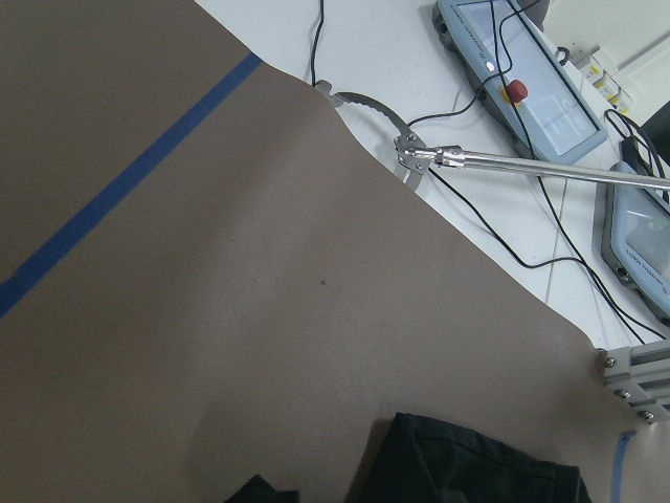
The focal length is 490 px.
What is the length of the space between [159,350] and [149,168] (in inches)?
3.91

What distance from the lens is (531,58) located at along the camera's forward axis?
75.3 centimetres

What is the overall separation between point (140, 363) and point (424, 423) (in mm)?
167

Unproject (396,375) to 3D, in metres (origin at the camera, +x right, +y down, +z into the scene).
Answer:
(0.037, 0.074, 0.298)

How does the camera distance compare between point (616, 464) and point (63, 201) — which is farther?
point (616, 464)

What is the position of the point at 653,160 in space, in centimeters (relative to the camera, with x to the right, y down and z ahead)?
(60.4, -17.7, 92.1)

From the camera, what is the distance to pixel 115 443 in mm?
207

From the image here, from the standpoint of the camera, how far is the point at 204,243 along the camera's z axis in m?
0.264

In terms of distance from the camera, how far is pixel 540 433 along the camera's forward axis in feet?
1.130

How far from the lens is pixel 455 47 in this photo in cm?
67.5

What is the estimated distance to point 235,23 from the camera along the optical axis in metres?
0.493

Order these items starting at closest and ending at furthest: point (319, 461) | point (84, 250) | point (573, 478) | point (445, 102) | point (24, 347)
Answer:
point (24, 347) → point (84, 250) → point (319, 461) → point (573, 478) → point (445, 102)

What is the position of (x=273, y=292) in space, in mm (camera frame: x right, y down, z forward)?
(-35, 22, 275)

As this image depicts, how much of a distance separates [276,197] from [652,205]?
2.453ft

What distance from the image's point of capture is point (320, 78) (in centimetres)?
52.8

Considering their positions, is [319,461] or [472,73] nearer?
[319,461]

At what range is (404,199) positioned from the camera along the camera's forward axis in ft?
1.187

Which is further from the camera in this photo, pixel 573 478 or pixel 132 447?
pixel 573 478

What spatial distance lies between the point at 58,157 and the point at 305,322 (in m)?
0.153

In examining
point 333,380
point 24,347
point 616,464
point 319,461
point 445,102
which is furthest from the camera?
point 445,102

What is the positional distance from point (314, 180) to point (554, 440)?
251mm

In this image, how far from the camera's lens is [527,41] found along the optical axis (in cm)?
76.5

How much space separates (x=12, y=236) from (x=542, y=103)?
0.705 meters
